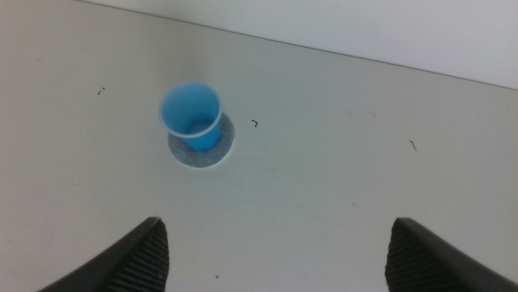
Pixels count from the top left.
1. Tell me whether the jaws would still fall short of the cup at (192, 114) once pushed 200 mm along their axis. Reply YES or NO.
YES
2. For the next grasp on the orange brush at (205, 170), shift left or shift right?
I don't see an orange brush.
